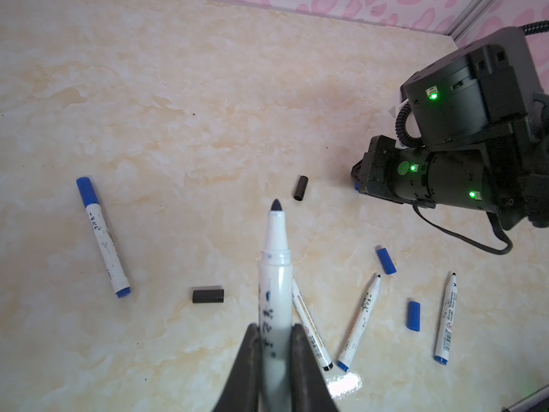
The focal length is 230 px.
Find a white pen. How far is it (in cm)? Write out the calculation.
Pixel: (345, 359)
Edges: (341, 369), (380, 275)
Size in pixels = sqrt((380 - 341)**2 + (369 - 275)**2) = 102 px
Real size ~ 12.2 cm
Distance = focal length * real size / size in pixels = 230 * 12.2 / 102 = 27.5 cm
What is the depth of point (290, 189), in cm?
34.4
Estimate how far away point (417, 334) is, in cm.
31.7
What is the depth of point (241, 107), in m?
0.370
